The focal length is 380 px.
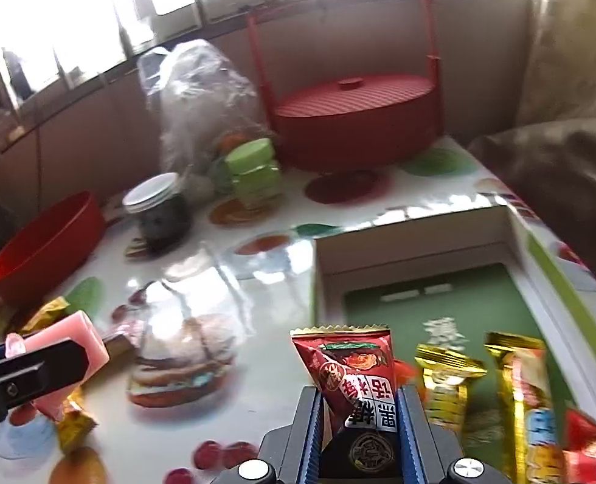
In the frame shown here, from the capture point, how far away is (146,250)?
415 millimetres

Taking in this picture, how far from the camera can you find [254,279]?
31.2 centimetres

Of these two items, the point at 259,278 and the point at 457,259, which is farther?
the point at 259,278

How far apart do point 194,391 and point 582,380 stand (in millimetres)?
240

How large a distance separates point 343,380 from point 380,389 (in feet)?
0.039

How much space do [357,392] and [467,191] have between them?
11.57 inches

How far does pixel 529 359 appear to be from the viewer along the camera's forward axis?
153mm

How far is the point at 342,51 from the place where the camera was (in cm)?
56.0

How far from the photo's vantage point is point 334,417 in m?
0.103

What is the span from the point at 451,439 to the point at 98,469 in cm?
23.6

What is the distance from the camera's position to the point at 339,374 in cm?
11.0

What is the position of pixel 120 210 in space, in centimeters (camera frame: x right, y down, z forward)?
(-29.4, -6.1, 56.9)

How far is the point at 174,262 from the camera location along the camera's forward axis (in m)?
0.374

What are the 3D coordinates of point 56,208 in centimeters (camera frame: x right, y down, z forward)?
(-42.8, -7.6, 56.1)

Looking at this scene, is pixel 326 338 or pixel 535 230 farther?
pixel 535 230

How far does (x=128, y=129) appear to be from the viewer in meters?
0.611

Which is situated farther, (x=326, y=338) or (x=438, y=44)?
(x=438, y=44)

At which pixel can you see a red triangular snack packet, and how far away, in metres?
(357,379), 0.109 metres
